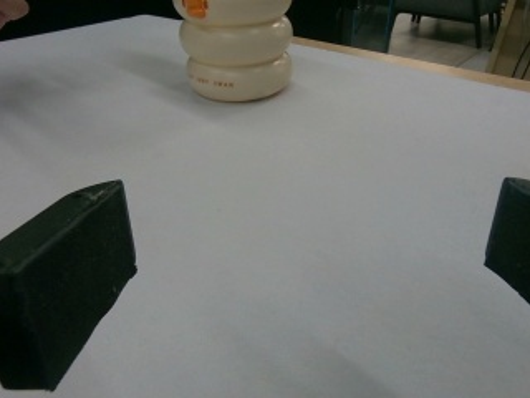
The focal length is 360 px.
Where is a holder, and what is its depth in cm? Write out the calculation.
Position in the image: (239, 53)
Edges: (184, 51), (287, 51)
Size in pixels = 287 - 184 = 103 px
Real size ≈ 9.0 cm
Depth = focal length * real size / size in pixels = 360 * 9.0 / 103 = 31.5 cm
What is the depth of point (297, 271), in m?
0.171
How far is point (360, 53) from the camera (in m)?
0.497
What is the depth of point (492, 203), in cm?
20.8
